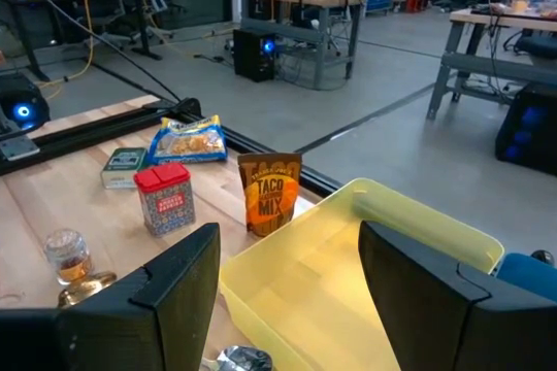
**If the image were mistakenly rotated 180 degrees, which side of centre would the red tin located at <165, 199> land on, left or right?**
Right.

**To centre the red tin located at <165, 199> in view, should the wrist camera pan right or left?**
Left.

